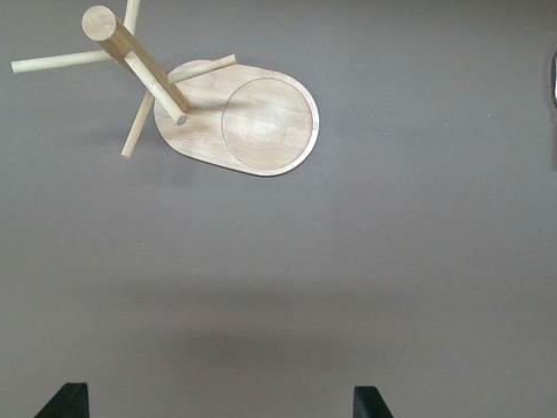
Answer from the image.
130 cm: is point (388, 83) farther than that from the camera? Return a boolean.
False

30 cm: is point (29, 226) farther than that from the camera? Return a boolean.
True

40 cm: is point (238, 173) farther than that from the camera? Return a boolean.
True

110 cm: is point (54, 231) farther than that from the camera? Return a boolean.
False

40 cm: is point (198, 133) farther than that from the camera? Return a boolean.
True

100 cm: is point (251, 1) farther than that from the camera? Return a boolean.
False

the depth at point (134, 400)?
About 60.4 cm.

